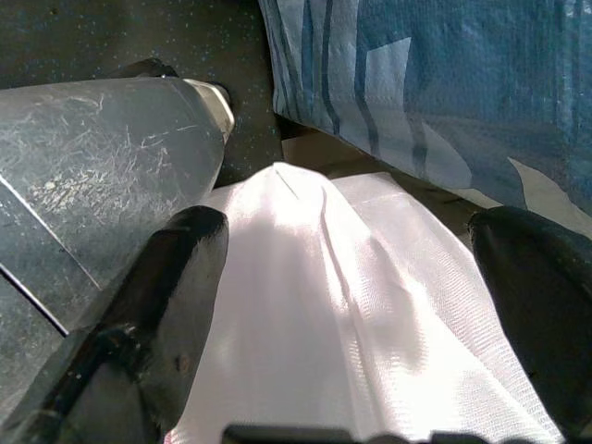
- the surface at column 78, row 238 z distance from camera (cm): 9
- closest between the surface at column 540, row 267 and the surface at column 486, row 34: surface at column 540, row 267
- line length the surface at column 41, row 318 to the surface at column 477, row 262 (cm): 10
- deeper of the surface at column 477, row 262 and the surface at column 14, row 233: surface at column 477, row 262
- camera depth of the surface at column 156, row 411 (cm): 6
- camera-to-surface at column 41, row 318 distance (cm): 8
